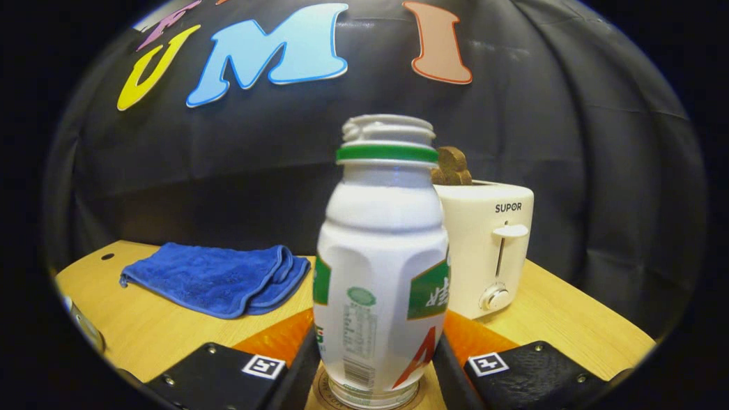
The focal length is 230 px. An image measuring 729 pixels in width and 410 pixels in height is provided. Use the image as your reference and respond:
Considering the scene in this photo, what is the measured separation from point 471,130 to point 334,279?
43.0cm

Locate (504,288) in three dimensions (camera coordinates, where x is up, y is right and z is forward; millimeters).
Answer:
(-98, 146, 184)

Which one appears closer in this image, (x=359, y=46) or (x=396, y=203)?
(x=396, y=203)

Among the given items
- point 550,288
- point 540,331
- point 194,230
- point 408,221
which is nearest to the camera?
point 408,221

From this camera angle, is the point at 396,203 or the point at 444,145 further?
the point at 444,145

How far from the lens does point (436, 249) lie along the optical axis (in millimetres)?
72

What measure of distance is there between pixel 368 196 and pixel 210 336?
0.876 ft

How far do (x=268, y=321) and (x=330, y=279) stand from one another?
21.8cm

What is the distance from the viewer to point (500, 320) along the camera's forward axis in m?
0.19

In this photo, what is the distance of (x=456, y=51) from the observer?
13.48 inches

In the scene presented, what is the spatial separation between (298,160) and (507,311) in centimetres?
40.8

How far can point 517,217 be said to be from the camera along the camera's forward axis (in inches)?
6.60

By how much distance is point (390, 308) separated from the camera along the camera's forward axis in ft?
0.22

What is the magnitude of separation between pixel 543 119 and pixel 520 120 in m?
0.06

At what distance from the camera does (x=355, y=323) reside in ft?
0.23

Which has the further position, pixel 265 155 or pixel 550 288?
pixel 265 155

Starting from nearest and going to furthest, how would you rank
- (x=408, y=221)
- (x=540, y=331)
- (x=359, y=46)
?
(x=408, y=221)
(x=540, y=331)
(x=359, y=46)

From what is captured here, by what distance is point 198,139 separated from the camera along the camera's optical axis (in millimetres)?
338

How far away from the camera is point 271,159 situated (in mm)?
361

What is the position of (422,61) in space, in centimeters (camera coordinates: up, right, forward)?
(32.5, 11.1, 34.5)

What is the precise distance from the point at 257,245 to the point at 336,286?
15.35 inches

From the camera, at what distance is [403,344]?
0.07 metres

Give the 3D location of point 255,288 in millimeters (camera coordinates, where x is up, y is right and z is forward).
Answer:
(-123, -146, 250)
